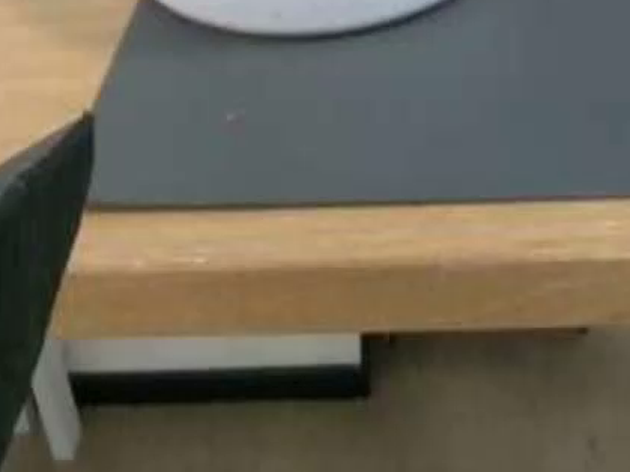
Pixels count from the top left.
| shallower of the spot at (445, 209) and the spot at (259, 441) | the spot at (445, 209) |
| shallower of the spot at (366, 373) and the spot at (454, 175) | the spot at (454, 175) |
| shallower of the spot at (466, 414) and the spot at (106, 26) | the spot at (106, 26) |
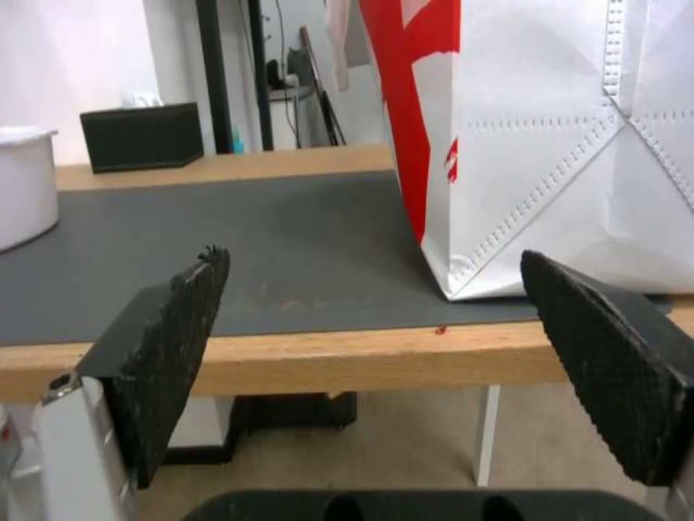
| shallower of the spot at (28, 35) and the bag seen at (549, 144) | the bag seen at (549, 144) |
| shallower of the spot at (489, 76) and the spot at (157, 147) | the spot at (489, 76) |
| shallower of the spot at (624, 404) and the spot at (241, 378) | the spot at (624, 404) |
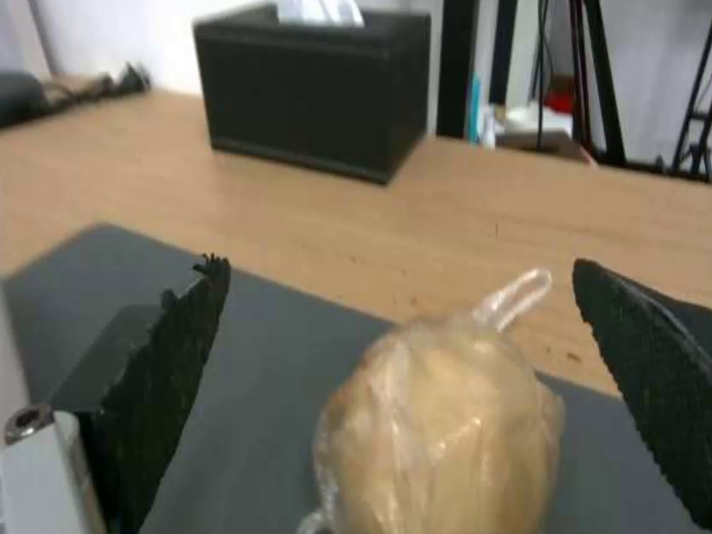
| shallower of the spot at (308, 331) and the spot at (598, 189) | the spot at (308, 331) |
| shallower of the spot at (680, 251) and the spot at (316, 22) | the spot at (680, 251) |
